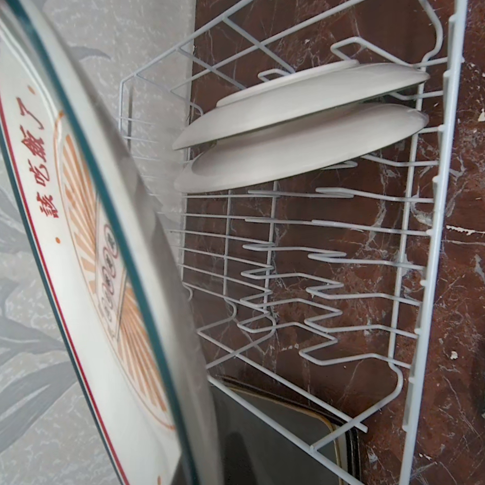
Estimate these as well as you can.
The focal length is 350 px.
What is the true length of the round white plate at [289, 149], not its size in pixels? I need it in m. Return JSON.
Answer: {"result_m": 0.166}
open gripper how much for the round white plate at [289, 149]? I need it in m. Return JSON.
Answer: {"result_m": 0.032}
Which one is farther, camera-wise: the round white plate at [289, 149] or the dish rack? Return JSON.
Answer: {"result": "dish rack"}
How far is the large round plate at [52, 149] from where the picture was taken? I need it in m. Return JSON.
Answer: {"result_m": 0.137}
